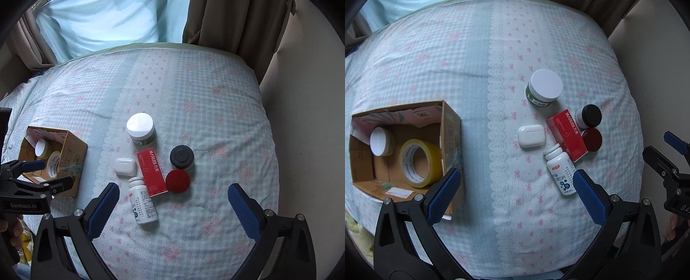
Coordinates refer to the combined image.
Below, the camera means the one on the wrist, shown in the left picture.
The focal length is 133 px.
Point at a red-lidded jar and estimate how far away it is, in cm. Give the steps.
Location: (177, 180)
Edges: (165, 181), (190, 181)
Apparent size = 190 - 165 = 25 px
Actual size ≈ 5.2 cm
Distance from the camera = focal length · actual size / apparent size = 133 · 5.2 / 25 = 27.7 cm
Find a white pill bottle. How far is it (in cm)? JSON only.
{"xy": [143, 203], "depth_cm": 25.3}
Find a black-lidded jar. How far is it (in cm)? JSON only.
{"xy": [182, 157], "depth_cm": 28.1}
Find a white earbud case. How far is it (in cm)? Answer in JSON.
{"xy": [125, 167], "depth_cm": 30.6}
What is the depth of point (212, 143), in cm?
33.1
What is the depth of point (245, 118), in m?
0.362
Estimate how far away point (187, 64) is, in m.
0.447
